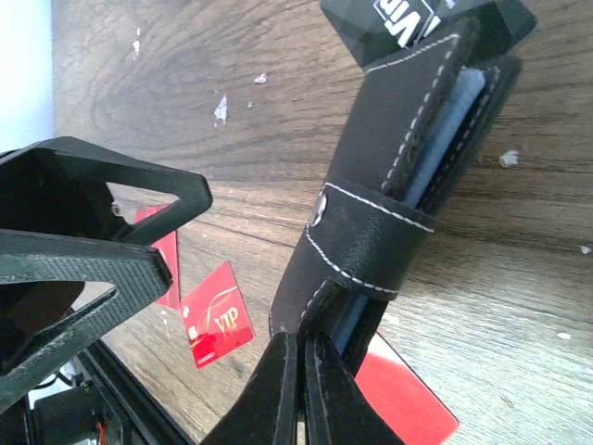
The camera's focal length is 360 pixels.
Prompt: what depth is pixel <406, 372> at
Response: 5.9 inches

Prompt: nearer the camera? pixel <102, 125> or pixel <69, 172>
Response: pixel <69, 172>

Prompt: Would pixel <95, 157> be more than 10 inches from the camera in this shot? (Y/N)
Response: N

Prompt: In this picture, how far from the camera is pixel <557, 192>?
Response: 4.3 inches

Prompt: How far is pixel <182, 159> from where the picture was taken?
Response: 11.0 inches

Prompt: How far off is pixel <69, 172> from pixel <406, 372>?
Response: 6.7 inches

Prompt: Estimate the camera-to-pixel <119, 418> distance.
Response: 15.1 inches

